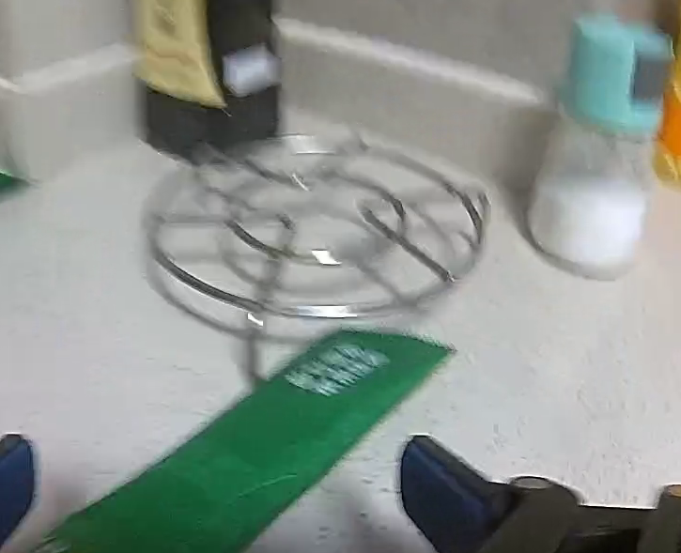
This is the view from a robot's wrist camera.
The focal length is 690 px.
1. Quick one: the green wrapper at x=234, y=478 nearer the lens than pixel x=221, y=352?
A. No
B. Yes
B
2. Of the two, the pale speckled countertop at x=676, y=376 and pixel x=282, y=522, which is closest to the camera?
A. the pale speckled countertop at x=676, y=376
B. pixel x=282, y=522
B
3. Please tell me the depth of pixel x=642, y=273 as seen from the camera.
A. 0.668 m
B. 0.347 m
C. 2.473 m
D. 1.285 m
B
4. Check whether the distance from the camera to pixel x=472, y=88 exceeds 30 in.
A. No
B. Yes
A
